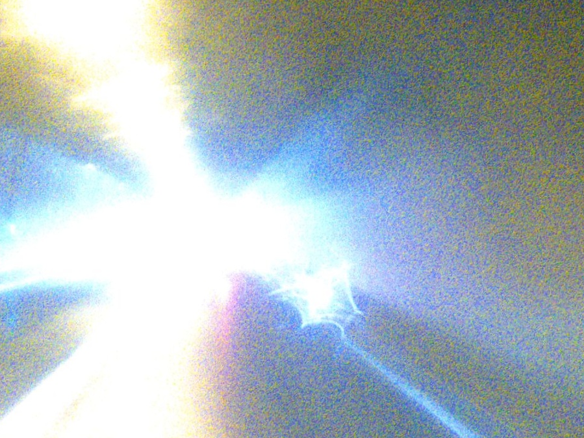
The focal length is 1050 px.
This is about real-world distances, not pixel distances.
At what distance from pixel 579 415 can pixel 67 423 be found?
4.09 meters

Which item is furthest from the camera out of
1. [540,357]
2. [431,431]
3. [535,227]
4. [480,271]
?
[480,271]

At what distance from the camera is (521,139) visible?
13.1 m

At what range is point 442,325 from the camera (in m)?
15.0

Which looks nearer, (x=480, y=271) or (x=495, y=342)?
(x=495, y=342)

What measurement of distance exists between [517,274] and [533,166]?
1.97 m

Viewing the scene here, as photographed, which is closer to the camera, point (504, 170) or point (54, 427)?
point (54, 427)

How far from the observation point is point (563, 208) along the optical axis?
37.9 ft

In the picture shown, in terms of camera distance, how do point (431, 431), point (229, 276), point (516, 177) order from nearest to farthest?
1. point (431, 431)
2. point (516, 177)
3. point (229, 276)

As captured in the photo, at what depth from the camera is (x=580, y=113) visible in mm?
10590

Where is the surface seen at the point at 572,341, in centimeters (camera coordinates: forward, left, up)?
(1054, -277, -115)

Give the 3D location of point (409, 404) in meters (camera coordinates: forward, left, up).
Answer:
(10.06, -1.11, -1.69)

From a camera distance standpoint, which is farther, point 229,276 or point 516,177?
point 229,276

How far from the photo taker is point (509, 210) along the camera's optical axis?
518 inches

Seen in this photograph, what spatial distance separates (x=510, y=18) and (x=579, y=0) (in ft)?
6.05

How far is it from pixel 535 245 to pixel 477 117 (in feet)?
10.8

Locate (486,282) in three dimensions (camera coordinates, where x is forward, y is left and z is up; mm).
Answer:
(14018, -2571, -796)

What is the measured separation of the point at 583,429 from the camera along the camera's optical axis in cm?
739

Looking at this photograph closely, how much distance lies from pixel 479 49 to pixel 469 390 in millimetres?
5887

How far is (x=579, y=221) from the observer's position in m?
11.0

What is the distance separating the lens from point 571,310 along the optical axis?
11091 mm

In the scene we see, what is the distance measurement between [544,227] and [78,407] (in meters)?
5.55

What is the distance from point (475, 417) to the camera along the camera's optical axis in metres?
8.70
